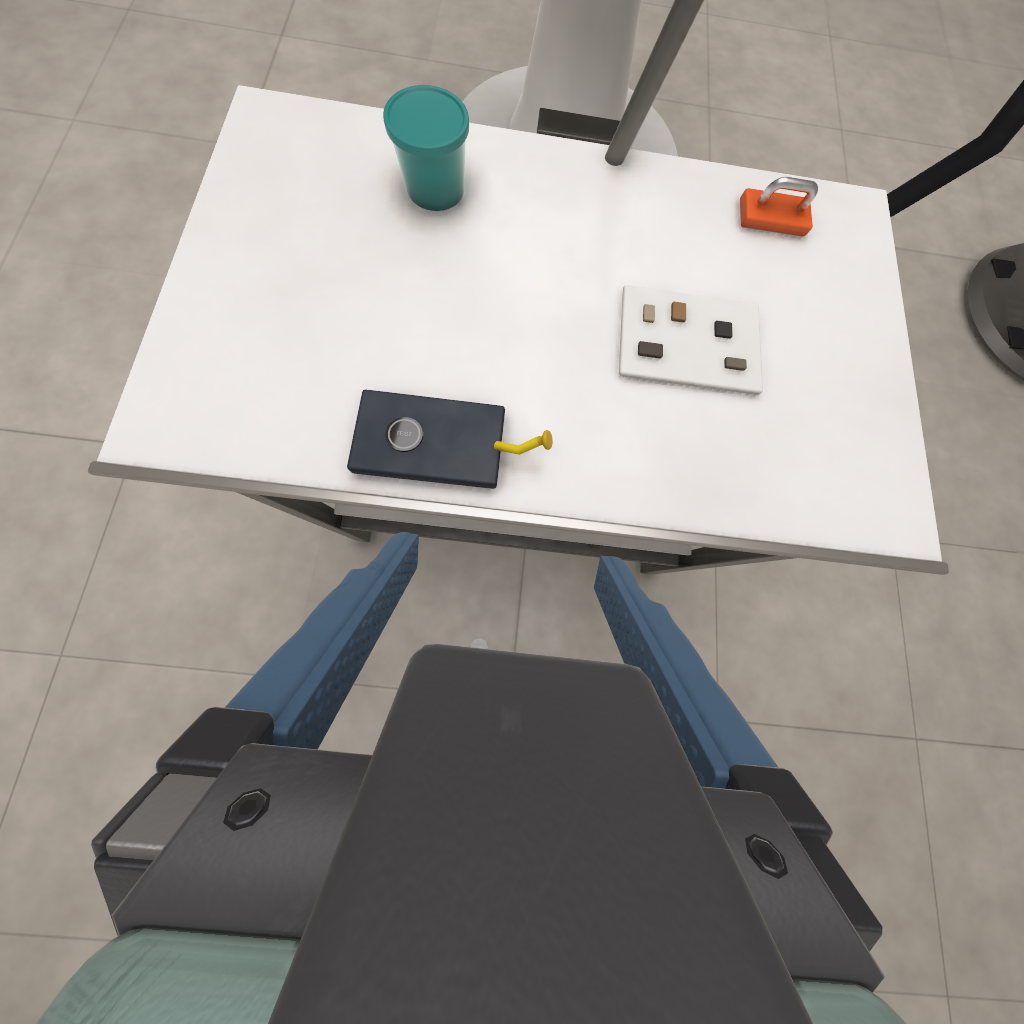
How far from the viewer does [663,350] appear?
455mm

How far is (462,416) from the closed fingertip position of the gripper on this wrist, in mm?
278

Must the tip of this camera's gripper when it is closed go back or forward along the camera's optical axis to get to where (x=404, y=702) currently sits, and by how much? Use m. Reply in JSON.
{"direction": "back", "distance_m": 0.128}

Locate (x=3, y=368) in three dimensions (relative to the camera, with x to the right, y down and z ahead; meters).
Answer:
(-1.564, -0.442, 1.137)

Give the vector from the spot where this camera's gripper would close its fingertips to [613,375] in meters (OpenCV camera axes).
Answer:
(0.126, -0.190, 0.286)

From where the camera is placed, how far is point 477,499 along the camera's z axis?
1.339ft

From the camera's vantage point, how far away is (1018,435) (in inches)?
52.42

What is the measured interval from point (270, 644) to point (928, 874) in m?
1.906

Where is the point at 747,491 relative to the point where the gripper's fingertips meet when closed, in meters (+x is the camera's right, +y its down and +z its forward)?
(0.277, -0.046, 0.265)

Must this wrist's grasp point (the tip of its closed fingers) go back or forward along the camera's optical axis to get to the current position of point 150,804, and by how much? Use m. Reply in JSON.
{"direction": "back", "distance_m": 0.114}

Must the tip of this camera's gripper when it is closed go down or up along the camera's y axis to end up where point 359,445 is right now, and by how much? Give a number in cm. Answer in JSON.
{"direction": "up", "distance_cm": 9.3}

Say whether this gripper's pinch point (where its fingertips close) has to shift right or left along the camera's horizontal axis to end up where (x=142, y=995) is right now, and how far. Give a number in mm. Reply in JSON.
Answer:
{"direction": "left", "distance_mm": 30}

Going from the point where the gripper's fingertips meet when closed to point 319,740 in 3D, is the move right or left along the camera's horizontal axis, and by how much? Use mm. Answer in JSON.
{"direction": "left", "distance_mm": 42}

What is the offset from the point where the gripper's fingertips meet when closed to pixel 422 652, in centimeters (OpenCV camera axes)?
(-0.9, -0.5, -12.1)

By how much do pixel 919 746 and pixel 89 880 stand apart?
2.216m

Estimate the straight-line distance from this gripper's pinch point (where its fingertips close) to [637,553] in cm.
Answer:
79.7

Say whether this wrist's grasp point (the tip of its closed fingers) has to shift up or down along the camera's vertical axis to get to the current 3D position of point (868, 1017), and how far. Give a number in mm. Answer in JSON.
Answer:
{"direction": "down", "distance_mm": 27}

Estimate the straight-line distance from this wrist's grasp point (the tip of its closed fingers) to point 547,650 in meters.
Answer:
0.980

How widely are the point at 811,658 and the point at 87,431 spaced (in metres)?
2.283

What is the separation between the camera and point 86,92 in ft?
4.537
